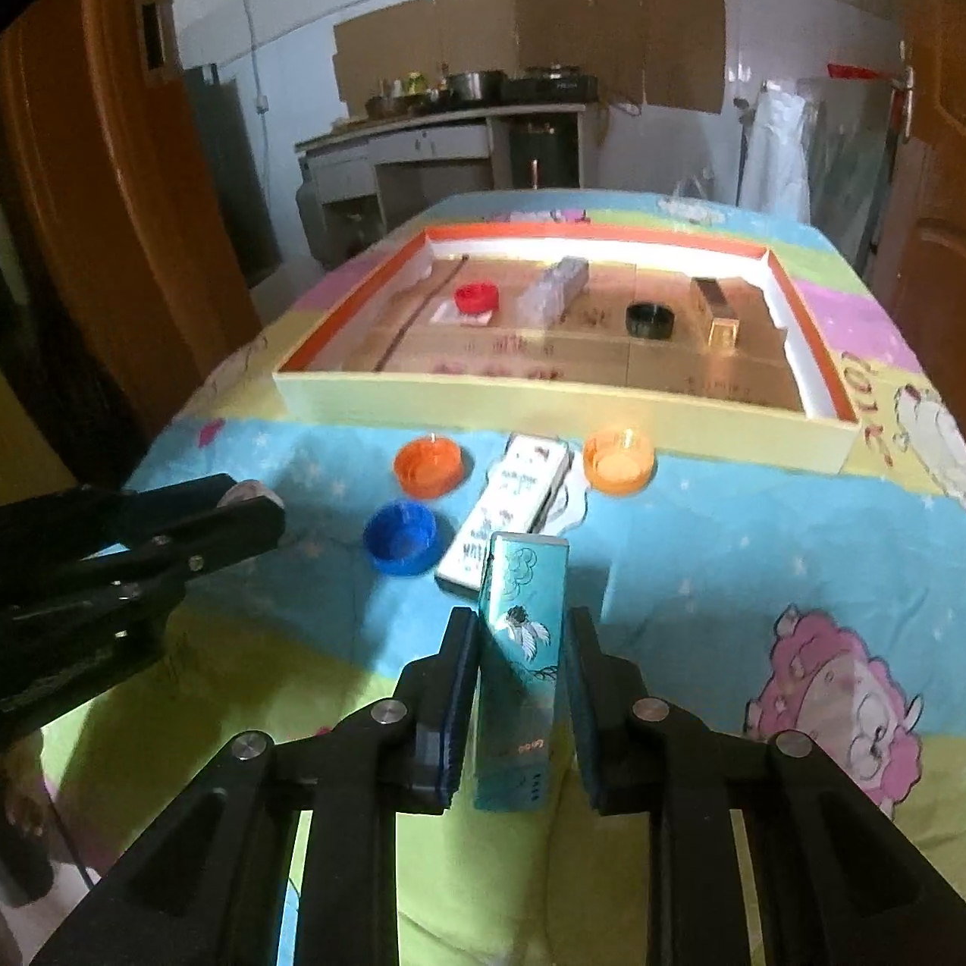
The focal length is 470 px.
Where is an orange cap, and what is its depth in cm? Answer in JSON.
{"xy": [428, 468], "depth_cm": 20.4}
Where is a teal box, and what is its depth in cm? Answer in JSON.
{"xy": [522, 604], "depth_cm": 12.0}
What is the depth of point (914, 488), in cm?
18.2
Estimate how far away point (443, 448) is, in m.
0.21
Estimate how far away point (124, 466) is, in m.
0.24
